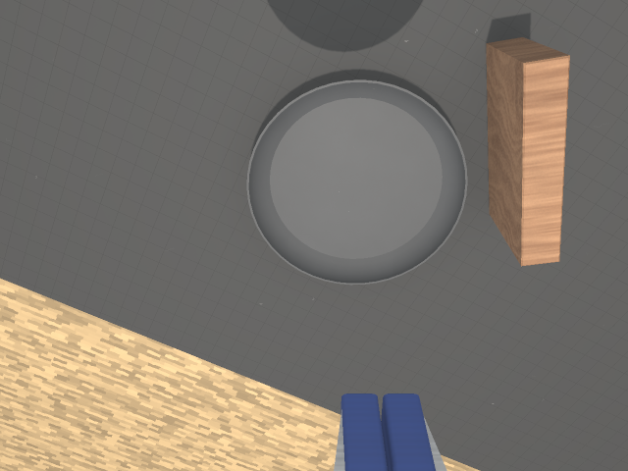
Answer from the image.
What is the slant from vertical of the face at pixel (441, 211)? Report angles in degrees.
59

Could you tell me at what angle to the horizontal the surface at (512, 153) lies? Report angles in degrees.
90

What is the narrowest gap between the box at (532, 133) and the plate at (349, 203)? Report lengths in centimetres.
1.7

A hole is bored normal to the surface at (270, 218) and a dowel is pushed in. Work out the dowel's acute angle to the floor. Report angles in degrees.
55

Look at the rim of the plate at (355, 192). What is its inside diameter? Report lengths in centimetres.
13.6

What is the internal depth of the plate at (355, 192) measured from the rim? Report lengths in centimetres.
1.3

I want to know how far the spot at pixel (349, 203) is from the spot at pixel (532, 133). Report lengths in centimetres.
12.8

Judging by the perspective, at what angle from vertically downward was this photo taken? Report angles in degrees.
27

